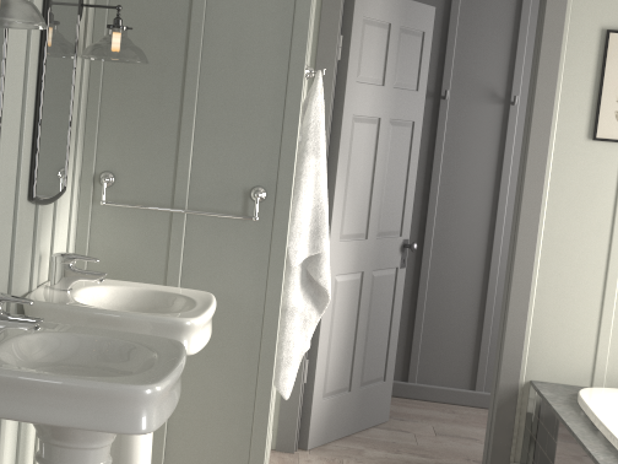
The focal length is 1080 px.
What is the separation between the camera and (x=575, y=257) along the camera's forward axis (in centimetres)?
490

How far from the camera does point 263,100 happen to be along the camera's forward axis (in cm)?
382

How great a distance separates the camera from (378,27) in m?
5.05

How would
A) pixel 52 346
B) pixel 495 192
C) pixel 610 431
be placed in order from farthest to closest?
pixel 495 192, pixel 610 431, pixel 52 346

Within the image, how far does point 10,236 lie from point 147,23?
1.15 m

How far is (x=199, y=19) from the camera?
12.4 feet

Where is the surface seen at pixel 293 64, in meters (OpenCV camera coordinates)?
(-0.05, -0.58, 3.80)

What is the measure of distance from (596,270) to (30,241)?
266 cm

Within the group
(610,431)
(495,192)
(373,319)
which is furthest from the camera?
(495,192)

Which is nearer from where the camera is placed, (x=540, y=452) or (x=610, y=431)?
(x=610, y=431)

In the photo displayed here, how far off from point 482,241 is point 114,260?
2841 mm

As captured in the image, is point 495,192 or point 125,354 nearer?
point 125,354

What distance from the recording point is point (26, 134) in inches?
117

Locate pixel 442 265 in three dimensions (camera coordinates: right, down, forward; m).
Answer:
(0.72, 0.18, 6.22)

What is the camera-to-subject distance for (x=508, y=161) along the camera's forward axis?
20.2ft

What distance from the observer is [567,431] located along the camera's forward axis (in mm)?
4247

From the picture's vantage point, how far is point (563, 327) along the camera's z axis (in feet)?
16.2

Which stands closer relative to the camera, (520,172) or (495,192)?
(520,172)

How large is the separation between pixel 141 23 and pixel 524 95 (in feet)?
9.52

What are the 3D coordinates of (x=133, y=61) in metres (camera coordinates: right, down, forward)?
(-0.59, -0.58, 3.65)

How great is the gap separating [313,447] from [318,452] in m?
0.04

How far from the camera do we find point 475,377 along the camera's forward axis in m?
6.28

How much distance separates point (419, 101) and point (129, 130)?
207 cm
